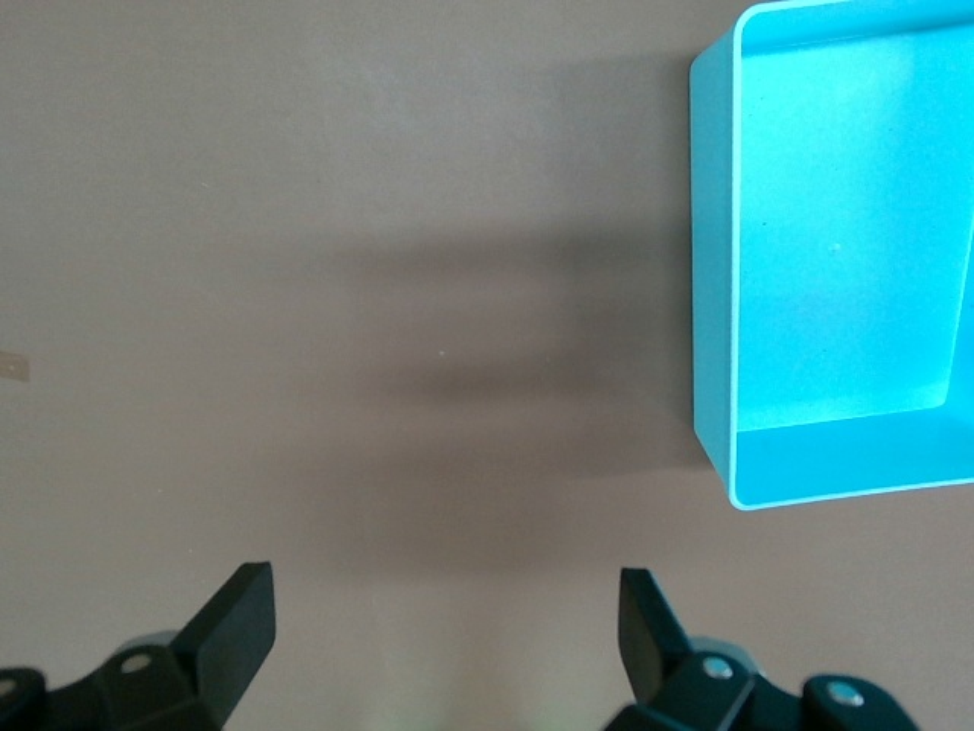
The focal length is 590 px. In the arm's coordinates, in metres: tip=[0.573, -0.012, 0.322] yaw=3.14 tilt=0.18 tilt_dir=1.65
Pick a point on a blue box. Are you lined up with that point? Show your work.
Blue box: at (712, 258)
Where the gripper would land: (466, 323)
Gap right in the picture ≈ 0.174 m
Gap up in the picture ≈ 0.056 m
Picture right, in the arm's axes = (cos(yaw), sin(yaw)) = (cos(3.14), sin(3.14)) = (-1.000, 0.002)
Picture up, in the arm's axes = (-sin(yaw), cos(yaw)) = (-0.002, -1.000)
Move = gap right × picture right + gap up × picture up = 0.174 × (-1.000, 0.002) + 0.056 × (-0.002, -1.000) = (-0.174, -0.056) m
New position = tip + move = (0.573, -0.012) + (-0.174, -0.056) = (0.399, -0.068) m
Distance to move = √((-0.174)² + (-0.056)²) = 0.183 m
Lined up (within 0.02 m)? 0.183 ≥ 0.02, so no
